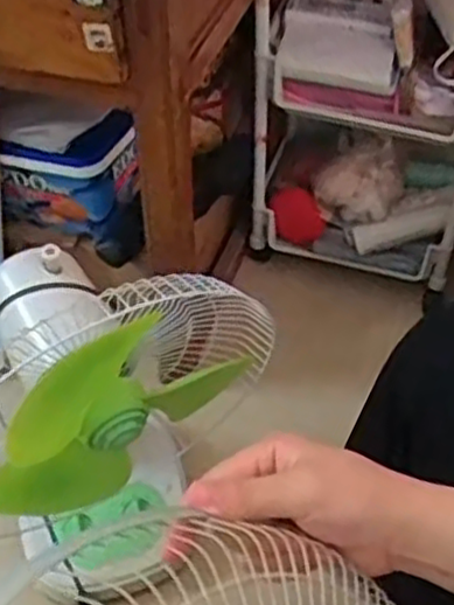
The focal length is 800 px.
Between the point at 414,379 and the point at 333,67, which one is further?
the point at 333,67

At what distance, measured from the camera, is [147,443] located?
36.59 inches

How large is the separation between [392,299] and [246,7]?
46.7 centimetres

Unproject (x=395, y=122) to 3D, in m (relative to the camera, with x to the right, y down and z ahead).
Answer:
(0.213, -0.229, 0.998)

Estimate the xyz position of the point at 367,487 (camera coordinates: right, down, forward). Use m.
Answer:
(0.065, 0.087, 0.370)

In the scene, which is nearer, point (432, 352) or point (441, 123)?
point (432, 352)

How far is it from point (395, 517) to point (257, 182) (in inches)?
30.98

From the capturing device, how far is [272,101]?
1004 millimetres

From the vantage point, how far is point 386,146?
3.608ft

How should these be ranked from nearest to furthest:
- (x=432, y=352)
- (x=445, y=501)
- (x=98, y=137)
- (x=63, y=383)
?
(x=445, y=501) → (x=432, y=352) → (x=63, y=383) → (x=98, y=137)

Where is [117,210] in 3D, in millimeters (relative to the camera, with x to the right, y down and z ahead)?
(-134, -113, 1010)

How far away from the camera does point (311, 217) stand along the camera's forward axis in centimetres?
115.0

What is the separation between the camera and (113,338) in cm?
64.1

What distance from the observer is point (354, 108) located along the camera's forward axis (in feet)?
3.31

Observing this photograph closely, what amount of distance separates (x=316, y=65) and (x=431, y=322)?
0.62m

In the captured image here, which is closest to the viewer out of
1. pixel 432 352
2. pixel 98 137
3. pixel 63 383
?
pixel 432 352

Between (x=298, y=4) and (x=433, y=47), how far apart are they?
194mm

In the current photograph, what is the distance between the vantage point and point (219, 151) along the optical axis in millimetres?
1102

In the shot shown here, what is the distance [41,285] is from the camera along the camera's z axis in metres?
0.73

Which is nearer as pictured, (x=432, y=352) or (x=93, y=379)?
(x=432, y=352)

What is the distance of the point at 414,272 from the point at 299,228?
0.18 meters

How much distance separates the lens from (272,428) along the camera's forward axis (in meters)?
1.06

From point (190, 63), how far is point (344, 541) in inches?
20.47
